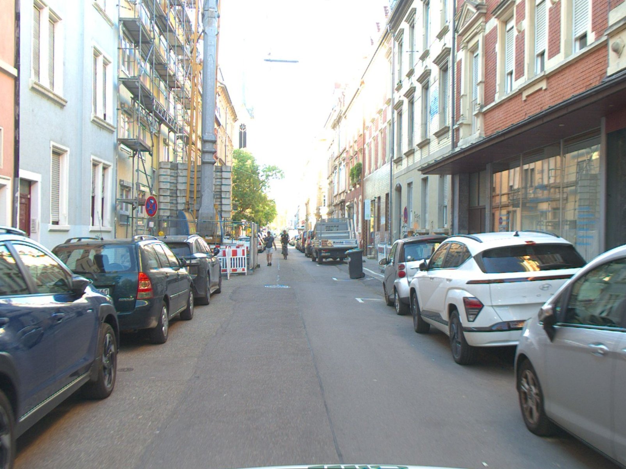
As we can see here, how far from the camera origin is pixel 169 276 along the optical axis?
885 centimetres

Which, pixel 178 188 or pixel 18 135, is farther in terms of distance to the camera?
pixel 178 188

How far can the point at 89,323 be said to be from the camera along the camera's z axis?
5424mm

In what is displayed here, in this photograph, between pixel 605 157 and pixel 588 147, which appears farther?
pixel 588 147

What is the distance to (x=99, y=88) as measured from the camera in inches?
818

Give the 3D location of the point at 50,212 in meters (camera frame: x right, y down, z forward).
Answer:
(-6.87, -0.55, 16.68)

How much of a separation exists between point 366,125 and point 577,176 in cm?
3229

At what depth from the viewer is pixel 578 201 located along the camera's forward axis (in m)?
13.6

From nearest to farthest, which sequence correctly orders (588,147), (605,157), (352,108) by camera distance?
(605,157), (588,147), (352,108)

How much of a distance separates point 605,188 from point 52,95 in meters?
13.3

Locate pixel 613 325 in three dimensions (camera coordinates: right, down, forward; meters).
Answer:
(1.90, 0.55, 3.97)

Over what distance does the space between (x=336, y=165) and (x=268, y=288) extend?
161 feet

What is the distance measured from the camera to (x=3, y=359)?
366cm

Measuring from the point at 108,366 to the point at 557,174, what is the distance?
452 inches

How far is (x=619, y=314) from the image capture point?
13.0 ft

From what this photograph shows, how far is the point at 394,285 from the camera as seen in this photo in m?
14.0

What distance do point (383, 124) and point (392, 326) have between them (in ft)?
91.6

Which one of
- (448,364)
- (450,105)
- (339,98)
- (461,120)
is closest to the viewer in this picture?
(448,364)

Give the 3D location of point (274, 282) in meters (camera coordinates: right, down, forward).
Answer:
(-1.18, 1.43, 19.61)

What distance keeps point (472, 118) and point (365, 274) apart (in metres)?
7.17

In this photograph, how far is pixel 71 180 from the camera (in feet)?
59.8

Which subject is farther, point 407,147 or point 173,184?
point 407,147

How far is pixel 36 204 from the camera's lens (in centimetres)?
1589
